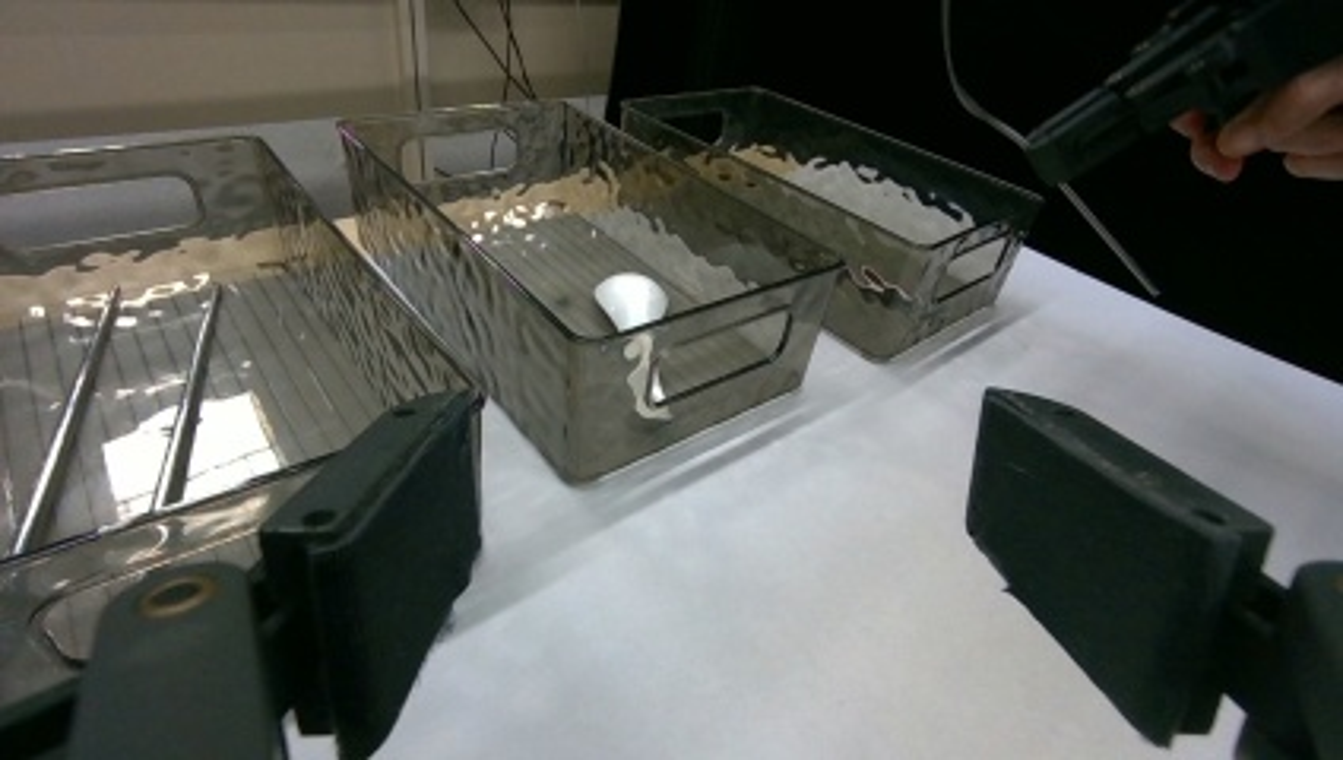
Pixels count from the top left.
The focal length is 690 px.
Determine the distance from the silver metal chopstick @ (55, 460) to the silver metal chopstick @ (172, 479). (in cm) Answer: ~4.5 cm
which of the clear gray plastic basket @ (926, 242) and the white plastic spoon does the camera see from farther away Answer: the clear gray plastic basket
